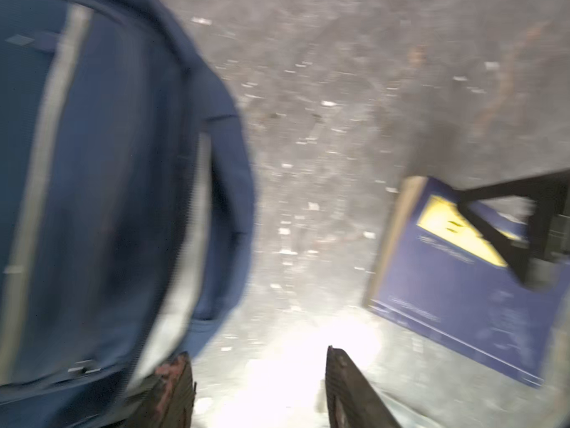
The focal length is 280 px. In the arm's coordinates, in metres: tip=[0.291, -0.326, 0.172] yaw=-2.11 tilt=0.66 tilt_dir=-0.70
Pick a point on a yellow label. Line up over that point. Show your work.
Yellow label: at (442, 221)
Going straight down, the gripper lands at: (234, 307)
Gap right in the image ≈ 0.205 m
Gap up in the image ≈ 0.075 m
Image right, in the arm's axes = (cos(yaw), sin(yaw)) = (cos(-2.11), sin(-2.11)) = (-0.513, -0.858)
Image up, in the arm's axes = (-sin(yaw), cos(yaw)) = (0.858, -0.513)
Move = gap right · image right + gap up · image up = 0.205 · (-0.513, -0.858) + 0.075 · (0.858, -0.513) = (-0.041, -0.214) m
Goal = tip + move = (0.291, -0.326) + (-0.041, -0.214) = (0.250, -0.540) m
Length of the move = √((-0.041)² + (-0.214)²) = 0.218 m
Lined up before moving (within 0.02 m)? 0.218 ≥ 0.02, so no
